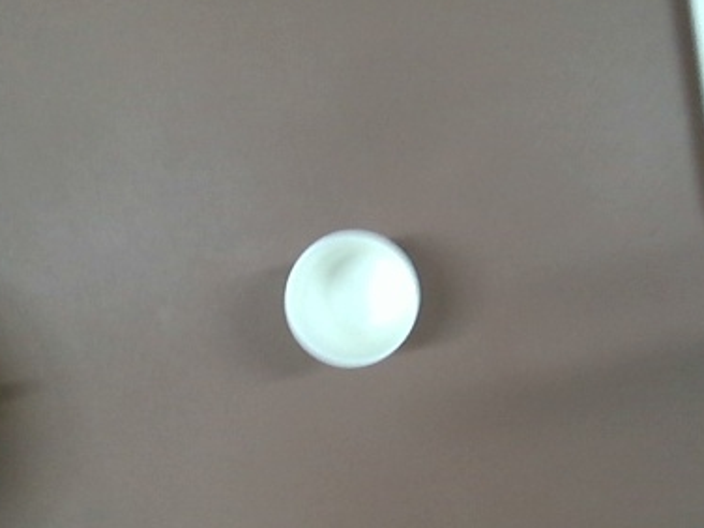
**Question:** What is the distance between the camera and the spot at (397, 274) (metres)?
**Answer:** approximately 0.484 metres

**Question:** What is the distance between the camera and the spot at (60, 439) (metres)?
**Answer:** approximately 0.515 metres

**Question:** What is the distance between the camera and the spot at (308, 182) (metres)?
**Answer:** approximately 0.504 metres

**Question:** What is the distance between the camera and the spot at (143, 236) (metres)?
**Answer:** approximately 0.509 metres

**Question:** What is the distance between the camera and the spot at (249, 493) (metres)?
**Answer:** approximately 0.511 metres

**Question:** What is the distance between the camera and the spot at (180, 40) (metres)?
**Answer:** approximately 0.505 metres

